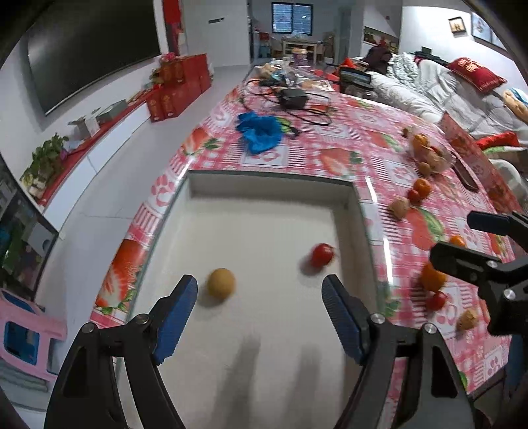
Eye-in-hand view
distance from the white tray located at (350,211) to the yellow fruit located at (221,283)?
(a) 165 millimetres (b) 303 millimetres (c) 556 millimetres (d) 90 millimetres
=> (a) 165 millimetres
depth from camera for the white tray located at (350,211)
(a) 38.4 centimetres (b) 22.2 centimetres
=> (b) 22.2 centimetres
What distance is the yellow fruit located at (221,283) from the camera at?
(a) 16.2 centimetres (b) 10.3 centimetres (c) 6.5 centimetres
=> (a) 16.2 centimetres
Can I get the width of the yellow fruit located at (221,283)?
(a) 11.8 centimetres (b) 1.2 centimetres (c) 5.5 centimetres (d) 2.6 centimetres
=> (d) 2.6 centimetres
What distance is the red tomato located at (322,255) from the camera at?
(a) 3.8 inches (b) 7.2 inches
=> (b) 7.2 inches
